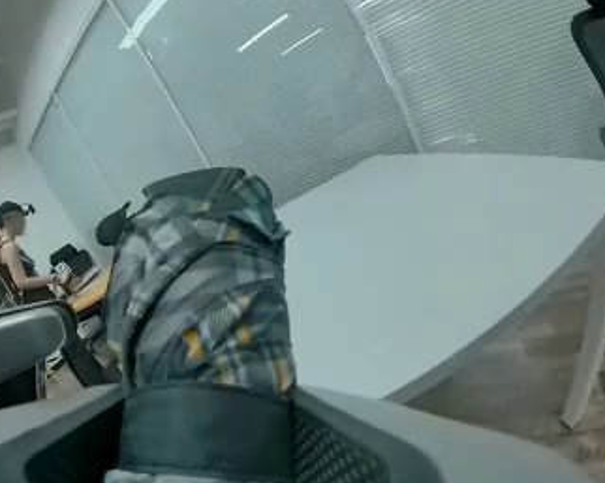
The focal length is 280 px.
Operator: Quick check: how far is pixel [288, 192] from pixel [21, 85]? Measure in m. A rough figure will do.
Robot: 2.6
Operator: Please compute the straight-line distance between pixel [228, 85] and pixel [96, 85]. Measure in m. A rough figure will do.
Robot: 1.0
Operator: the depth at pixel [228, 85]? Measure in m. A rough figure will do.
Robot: 1.3
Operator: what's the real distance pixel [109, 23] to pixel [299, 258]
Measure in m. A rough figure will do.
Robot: 1.8
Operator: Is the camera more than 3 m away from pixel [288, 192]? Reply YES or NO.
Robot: NO
